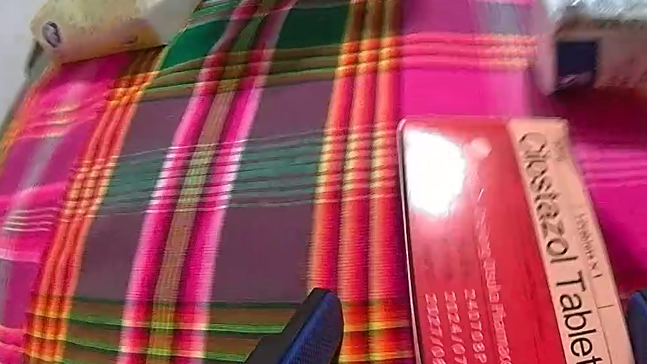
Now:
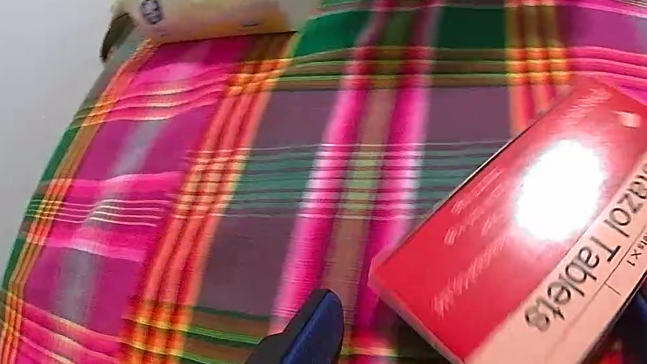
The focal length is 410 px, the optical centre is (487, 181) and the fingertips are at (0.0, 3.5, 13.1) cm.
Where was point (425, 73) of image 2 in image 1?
[263, 74]
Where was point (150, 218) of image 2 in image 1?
[45, 224]
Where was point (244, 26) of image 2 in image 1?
[122, 43]
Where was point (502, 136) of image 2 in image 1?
[320, 126]
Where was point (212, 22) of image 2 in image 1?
[98, 42]
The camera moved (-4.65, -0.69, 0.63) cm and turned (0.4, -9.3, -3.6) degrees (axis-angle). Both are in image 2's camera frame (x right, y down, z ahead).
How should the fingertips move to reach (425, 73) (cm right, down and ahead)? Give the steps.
Same point in image 1: (263, 74)
Lens distortion: too large to triangulate
Depth by eye: about 17.6 cm
Right of the camera: about -2.7 cm
Down from the camera: about -4.8 cm
From the fingertips = (right, down, depth) - fingertips = (-2.7, -4.8, 17.6) - (0.0, 3.5, 13.1) = (-2.7, -8.3, 4.5) cm
Between the fingers? no
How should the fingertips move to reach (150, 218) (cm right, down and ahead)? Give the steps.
Same point in image 1: (45, 224)
Lens distortion: too large to triangulate
Depth by eye: about 12.7 cm
Right of the camera: about -14.0 cm
Down from the camera: about 1.5 cm
From the fingertips = (right, down, depth) - fingertips = (-14.0, 1.5, 12.7) - (0.0, 3.5, 13.1) = (-14.0, -2.0, -0.4) cm
Between the fingers? no
